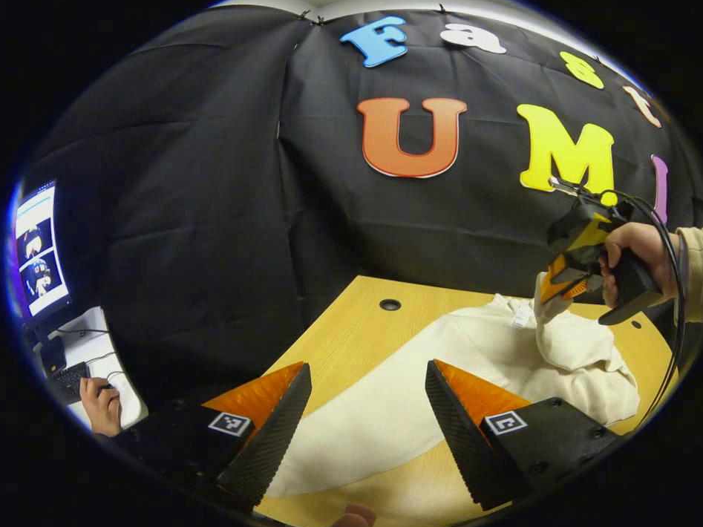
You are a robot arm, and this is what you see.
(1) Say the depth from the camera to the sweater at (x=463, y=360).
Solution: Approximately 13.0 inches.
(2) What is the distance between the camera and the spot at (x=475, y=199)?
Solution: Close to 21.1 inches.
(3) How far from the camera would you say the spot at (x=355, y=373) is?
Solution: Depth: 13.4 inches.
